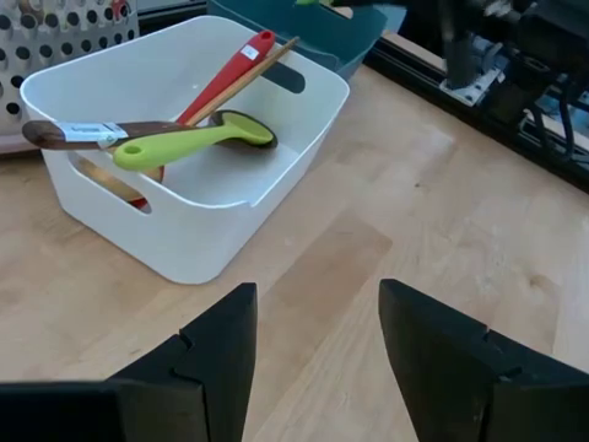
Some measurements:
Prompt: Tell me the distance from the viewpoint to pixel (206, 242).
Response: 20.9 cm

Prompt: Tell me the distance from the viewpoint to pixel (113, 273).
Response: 23.4 cm

Prompt: Tell me the distance from the viewpoint to pixel (1, 194).
Response: 24.7 cm

Prompt: Tell me the distance from the viewpoint to pixel (130, 242).
Response: 23.2 cm

Prompt: Tell me the distance from the viewpoint to pixel (90, 362).
Response: 19.6 cm

Prompt: Tell me the distance from the viewpoint to pixel (509, 317).
Response: 30.9 cm

